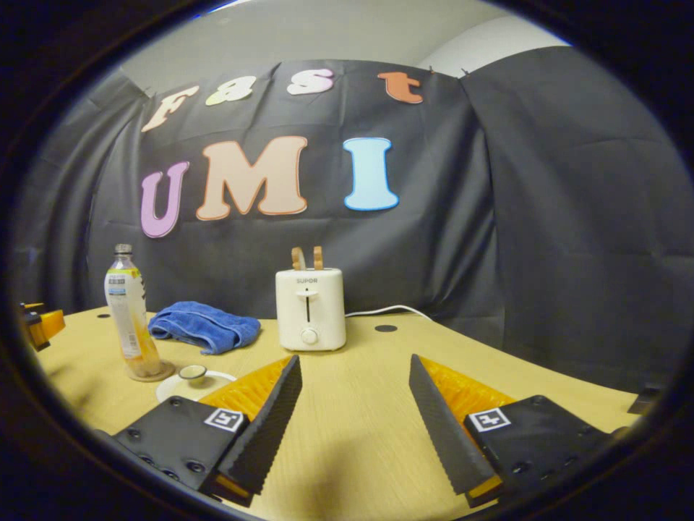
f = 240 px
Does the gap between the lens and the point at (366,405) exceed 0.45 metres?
no
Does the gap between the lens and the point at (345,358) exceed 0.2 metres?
yes
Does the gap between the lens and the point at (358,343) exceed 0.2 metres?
yes
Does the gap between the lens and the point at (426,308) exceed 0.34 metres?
yes
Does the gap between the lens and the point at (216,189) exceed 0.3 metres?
yes
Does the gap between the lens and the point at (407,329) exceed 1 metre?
no
